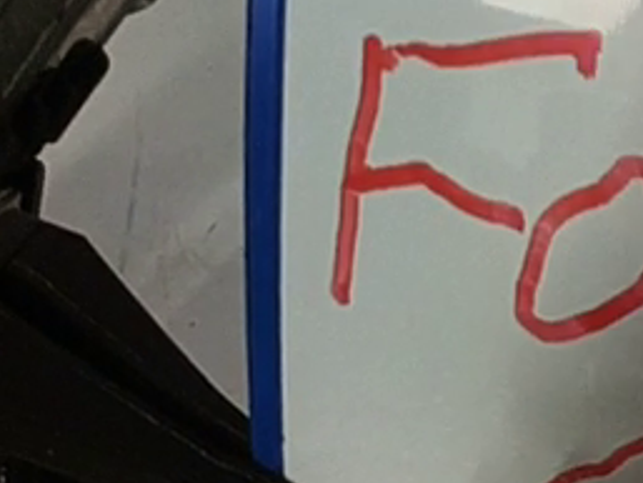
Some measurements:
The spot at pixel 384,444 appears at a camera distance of 142 millimetres.
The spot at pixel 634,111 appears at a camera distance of 105 millimetres.
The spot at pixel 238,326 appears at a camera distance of 314 millimetres.
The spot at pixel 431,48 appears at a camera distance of 114 millimetres.
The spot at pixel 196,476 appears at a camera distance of 147 millimetres.
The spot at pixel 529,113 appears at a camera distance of 112 millimetres.
